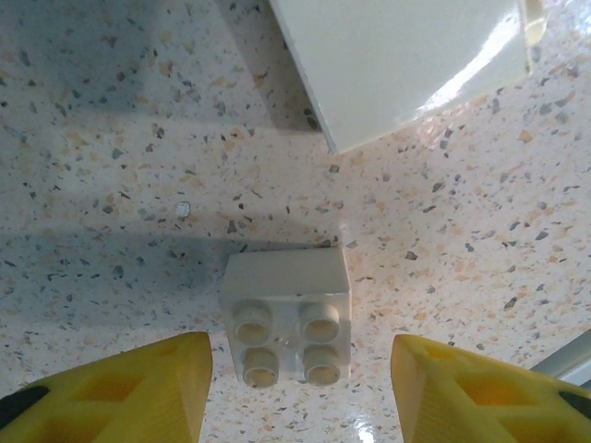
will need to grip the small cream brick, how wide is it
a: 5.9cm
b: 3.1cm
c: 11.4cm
b
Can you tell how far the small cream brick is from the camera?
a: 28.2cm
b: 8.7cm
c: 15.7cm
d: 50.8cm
b
